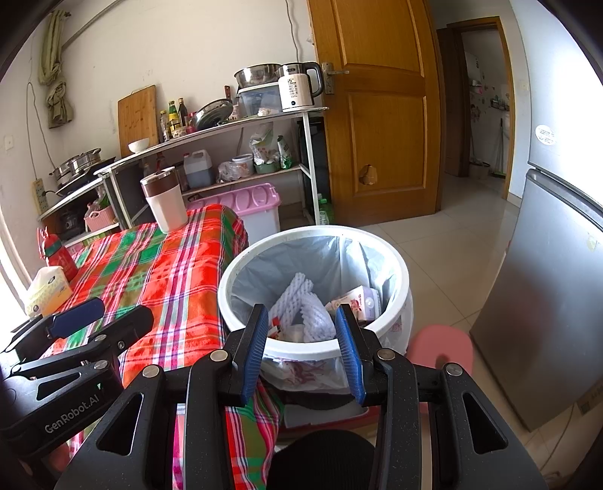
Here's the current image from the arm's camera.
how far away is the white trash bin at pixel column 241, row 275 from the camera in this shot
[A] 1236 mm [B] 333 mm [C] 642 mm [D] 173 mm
B
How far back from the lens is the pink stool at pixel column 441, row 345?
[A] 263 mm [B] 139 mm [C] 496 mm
C
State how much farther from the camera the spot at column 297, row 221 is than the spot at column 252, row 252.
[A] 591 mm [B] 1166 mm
B
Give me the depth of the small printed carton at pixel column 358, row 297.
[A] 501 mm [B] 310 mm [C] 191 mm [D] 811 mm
B
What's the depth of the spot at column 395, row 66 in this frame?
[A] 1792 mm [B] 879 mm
B
